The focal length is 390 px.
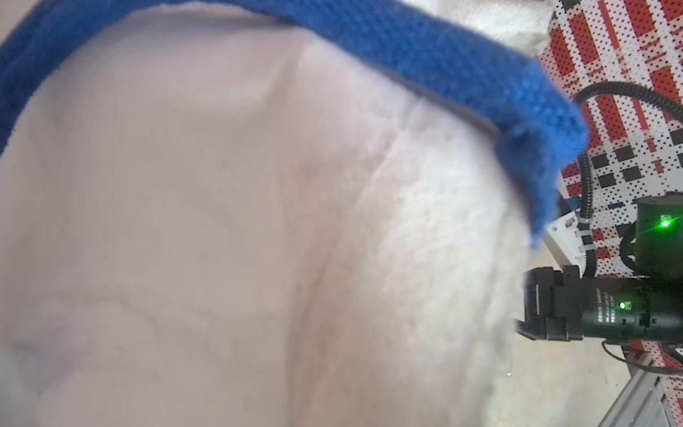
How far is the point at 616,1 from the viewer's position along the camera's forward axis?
0.581 meters

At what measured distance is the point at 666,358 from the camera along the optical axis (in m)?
0.661

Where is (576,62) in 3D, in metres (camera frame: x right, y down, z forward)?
(0.355, -0.214, 0.634)

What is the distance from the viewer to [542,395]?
50.8 centimetres

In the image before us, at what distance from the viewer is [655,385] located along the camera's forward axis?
2.177 ft

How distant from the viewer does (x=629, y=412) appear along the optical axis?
0.603 m

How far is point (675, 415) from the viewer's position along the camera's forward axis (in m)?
0.673

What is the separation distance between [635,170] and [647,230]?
0.329m

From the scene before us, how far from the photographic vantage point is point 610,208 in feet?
2.158

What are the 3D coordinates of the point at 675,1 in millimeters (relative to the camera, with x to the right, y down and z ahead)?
(420, -249, 538)

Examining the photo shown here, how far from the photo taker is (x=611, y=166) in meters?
0.641

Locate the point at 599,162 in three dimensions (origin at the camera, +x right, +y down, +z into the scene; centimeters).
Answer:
(40.4, -7.3, 65.1)

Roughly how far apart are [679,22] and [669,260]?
367mm

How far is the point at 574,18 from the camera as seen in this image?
2.039 feet
